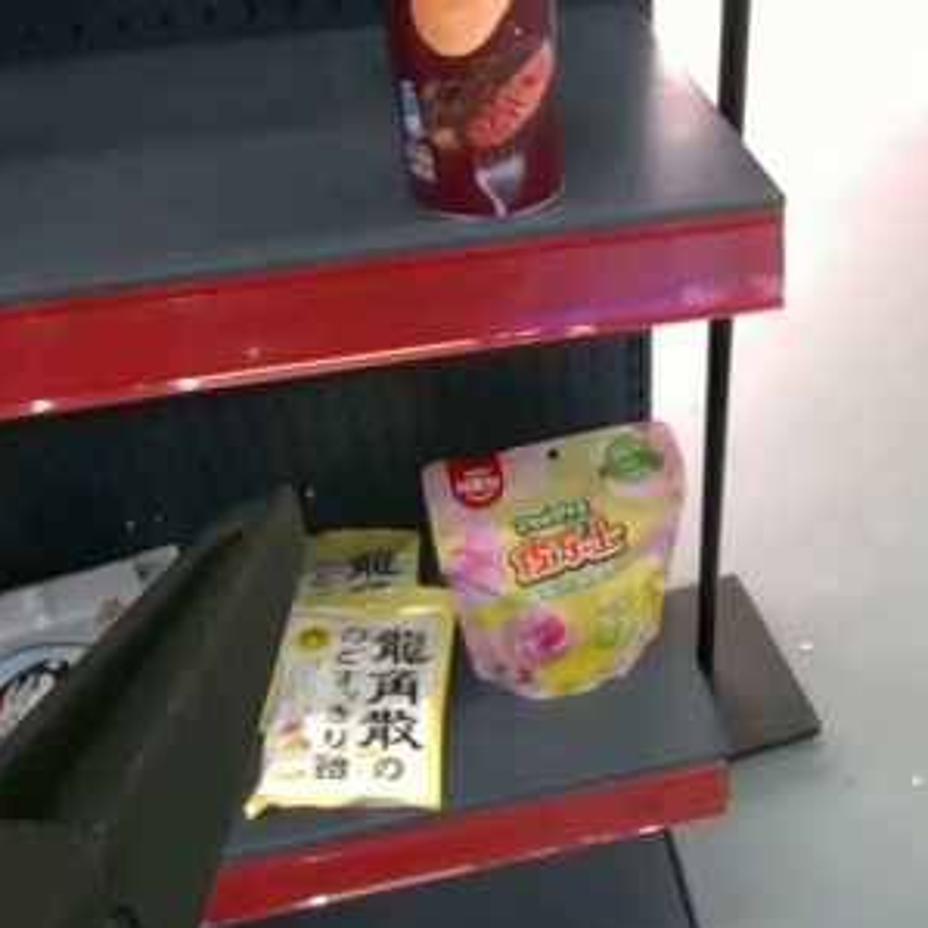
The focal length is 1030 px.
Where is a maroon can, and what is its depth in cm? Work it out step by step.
Location: (473, 45)
Opposite edges: (403, 110), (555, 102)
Size in pixels = √((555 - 403)² + (110 - 102)²) = 152 px
Physical size ≈ 6.0 cm
Distance = focal length · physical size / size in pixels = 1030 · 6.0 / 152 = 40.7 cm
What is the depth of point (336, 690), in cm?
76.4
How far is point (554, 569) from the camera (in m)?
0.719
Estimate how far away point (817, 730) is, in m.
1.422
